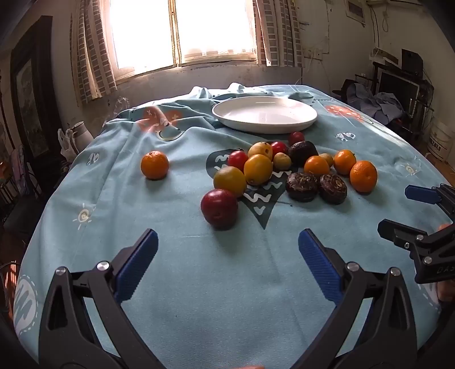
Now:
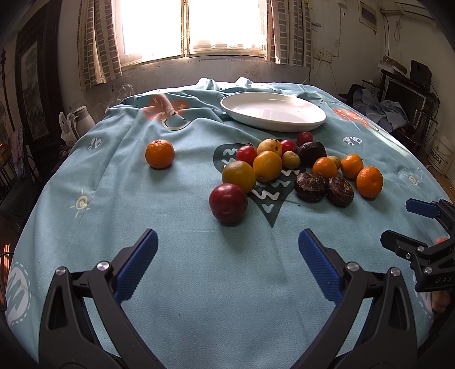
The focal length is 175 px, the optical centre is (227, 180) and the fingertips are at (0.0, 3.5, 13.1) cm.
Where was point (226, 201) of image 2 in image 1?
[216, 206]
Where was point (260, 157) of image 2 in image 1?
[250, 161]
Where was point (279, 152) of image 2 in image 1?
[270, 154]
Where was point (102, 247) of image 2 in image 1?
[104, 256]
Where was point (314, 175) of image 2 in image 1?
[305, 174]
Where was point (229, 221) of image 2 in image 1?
[221, 225]
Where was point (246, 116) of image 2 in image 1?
[238, 121]
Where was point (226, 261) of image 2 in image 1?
[220, 264]
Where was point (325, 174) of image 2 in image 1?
[316, 172]
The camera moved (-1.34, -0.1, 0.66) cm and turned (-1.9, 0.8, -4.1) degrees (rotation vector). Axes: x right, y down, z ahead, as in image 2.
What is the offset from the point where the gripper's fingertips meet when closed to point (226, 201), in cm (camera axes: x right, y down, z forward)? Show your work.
In image 1: (216, 206)
Lens distortion: small
Corrected for the turn = (216, 206) rotated by (1.9, -0.8, 4.1) degrees = (212, 199)
Disparity in x = 212 - 226 = -14 px
Pixels from centre = 212 - 227 = -15 px
Depth = (focal length * move right - pixels from centre * move ahead) / disparity = (175 * (-1.34) - (-15) * 0.66) / (-14) = (-234.5 - (-9.9)) / (-14) = -224.6 / (-14) = 16.0 cm
Right of the camera = (x - centre x) * depth / focal length = (226 - 227) * 16.0 / 175 = -0.1 cm
Down from the camera = (y - centre y) * depth / focal length = (201 - 180) * 16.0 / 175 = 1.9 cm
From the fingertips = (right, down, depth) - fingertips = (-0.1, 1.9, 16.0) - (0.0, 3.5, 13.1) = (-0.1, -1.6, 2.9) cm
Between the fingers? no
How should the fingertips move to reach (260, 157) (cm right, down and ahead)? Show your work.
In image 1: (250, 161)
Lens distortion: small
Corrected for the turn = (250, 161) rotated by (1.9, -0.8, 4.1) degrees = (249, 157)
Disparity in x = 249 - 260 = -11 px
Pixels from centre = 249 - 227 = 22 px
Depth = (focal length * move right - pixels from centre * move ahead) / disparity = (175 * (-1.34) - 22 * 0.66) / (-11) = (-234.5 - 14.52) / (-11) = -249.02 / (-11) = 22.6 cm
Right of the camera ≈ 4.4 cm
Down from the camera ≈ -3.0 cm
From the fingertips = (right, down, depth) - fingertips = (4.4, -3.0, 22.6) - (0.0, 3.5, 13.1) = (4.4, -6.5, 9.5) cm
Between the fingers? no
